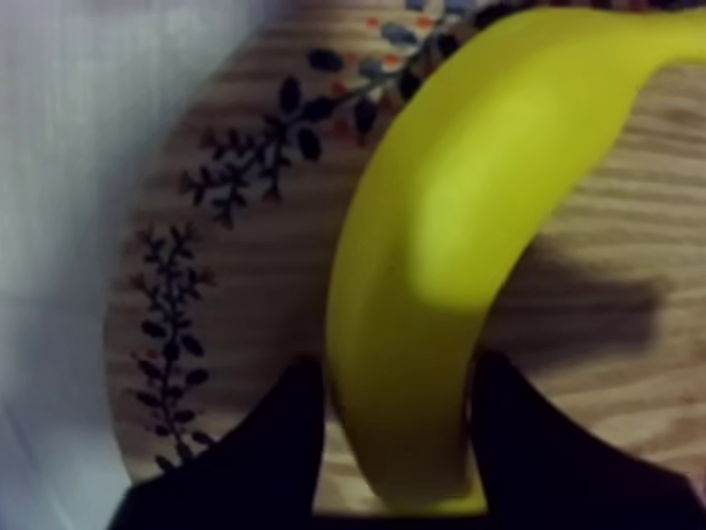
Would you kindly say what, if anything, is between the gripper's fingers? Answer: The lower end of the banana
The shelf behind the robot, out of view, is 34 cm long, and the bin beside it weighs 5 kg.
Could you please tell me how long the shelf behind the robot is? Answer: 34 cm
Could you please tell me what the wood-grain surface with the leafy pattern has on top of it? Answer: A banana
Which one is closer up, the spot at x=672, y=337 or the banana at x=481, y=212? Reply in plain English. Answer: Going with the banana at x=481, y=212.
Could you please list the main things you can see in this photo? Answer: Banana, patterned wood-grain board, whitish surface, dark gripper fingers
